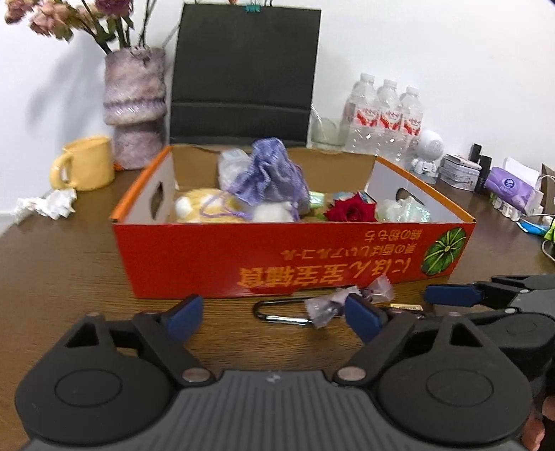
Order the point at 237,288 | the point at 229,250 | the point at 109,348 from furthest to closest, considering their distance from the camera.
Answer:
the point at 237,288 → the point at 229,250 → the point at 109,348

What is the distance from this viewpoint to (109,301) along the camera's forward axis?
0.590 feet

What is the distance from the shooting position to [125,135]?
42.5 centimetres

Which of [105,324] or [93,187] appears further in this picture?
[93,187]

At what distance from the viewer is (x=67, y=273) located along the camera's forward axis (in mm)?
196

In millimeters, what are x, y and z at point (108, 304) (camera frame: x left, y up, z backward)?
(137, -63, -177)

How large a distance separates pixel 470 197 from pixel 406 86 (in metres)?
0.327

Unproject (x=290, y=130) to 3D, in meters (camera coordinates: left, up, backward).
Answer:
(-0.024, 0.172, -0.460)

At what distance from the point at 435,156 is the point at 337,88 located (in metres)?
0.296

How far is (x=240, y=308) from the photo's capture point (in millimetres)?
195

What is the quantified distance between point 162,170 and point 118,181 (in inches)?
7.12

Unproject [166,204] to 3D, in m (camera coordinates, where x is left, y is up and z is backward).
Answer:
(0.135, 0.026, -0.305)

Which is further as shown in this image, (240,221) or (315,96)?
(315,96)

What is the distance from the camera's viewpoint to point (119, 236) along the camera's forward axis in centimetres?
15.3

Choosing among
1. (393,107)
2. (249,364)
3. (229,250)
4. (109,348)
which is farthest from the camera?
(393,107)

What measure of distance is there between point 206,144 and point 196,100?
83 millimetres

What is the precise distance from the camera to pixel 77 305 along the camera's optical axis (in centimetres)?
16.8

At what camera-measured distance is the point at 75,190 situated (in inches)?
14.10

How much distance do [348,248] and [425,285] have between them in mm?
113

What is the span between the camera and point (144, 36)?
0.335 m

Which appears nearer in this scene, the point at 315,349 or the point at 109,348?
the point at 109,348

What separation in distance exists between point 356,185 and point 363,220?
179 millimetres

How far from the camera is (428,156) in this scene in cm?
57.1
